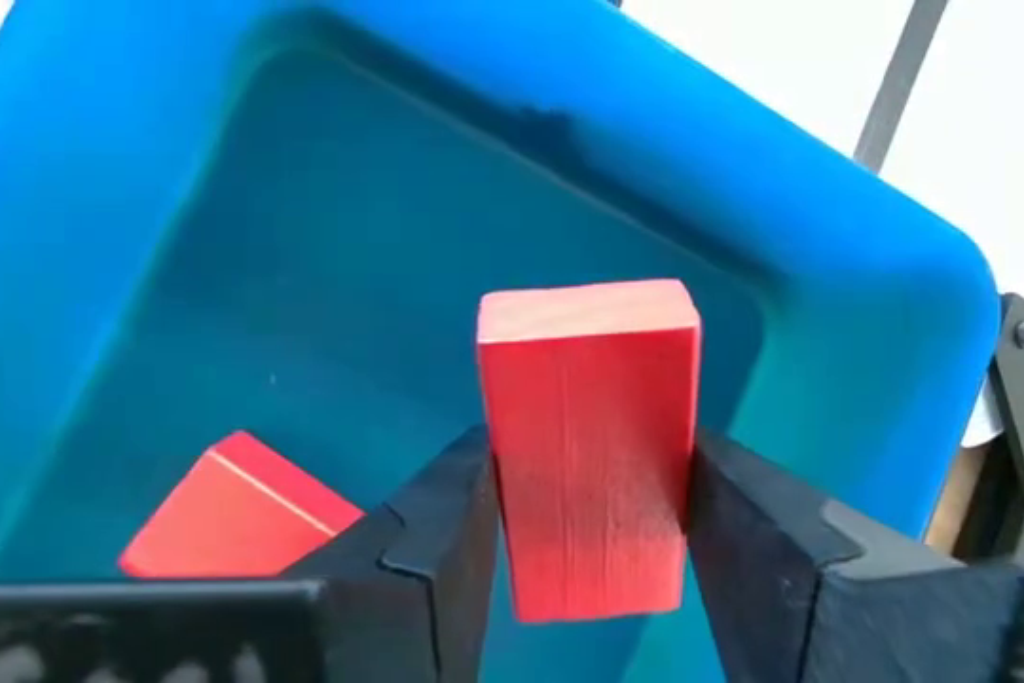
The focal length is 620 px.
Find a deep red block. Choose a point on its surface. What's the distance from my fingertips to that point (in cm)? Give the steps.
Where the fingertips would meet: pixel (591, 448), depth ~ 10.9 cm
Deep red block: pixel (590, 446), depth ~ 9.0 cm
Forward = object depth - fingertip depth = 9.0 - 10.9 = -1.9 cm
Right of the fingertips ~ -0.2 cm
Down from the fingertips ~ -0.3 cm
Distance = sqrt(forward**2 + right**2 + down**2) = sqrt((-1.9)**2 + (-0.2)**2 + (-0.3)**2) = 1.9 cm
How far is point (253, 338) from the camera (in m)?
0.16
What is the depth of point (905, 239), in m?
0.15
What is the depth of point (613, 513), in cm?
9.6
